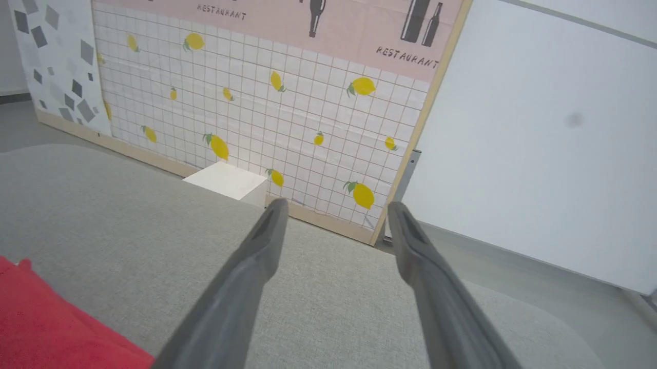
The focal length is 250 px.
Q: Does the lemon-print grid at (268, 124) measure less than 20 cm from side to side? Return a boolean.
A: False
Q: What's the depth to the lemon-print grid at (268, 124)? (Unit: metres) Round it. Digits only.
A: 0.90
